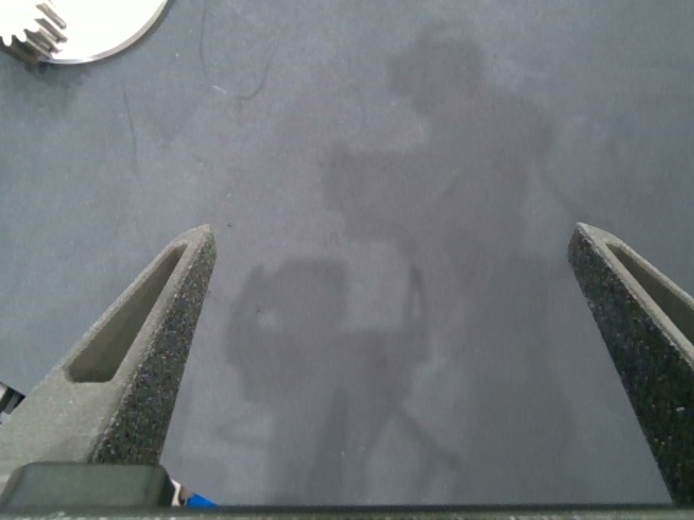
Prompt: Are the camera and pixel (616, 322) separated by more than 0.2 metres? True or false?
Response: False.

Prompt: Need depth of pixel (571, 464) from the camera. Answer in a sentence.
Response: From the lens, pixel (571, 464) is about 0.320 metres away.

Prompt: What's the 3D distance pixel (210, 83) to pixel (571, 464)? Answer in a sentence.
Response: The 3D distance between pixel (210, 83) and pixel (571, 464) comes to 0.350 metres.

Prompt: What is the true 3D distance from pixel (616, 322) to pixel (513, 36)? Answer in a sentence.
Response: The Euclidean distance from pixel (616, 322) to pixel (513, 36) measures 0.270 metres.

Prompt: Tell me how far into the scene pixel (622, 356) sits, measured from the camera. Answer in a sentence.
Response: Along the camera's viewing axis, pixel (622, 356) is 0.102 metres out.

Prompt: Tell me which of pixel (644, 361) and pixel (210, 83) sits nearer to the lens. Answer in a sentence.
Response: Out of pixel (644, 361) and pixel (210, 83), closest to the camera is pixel (644, 361).

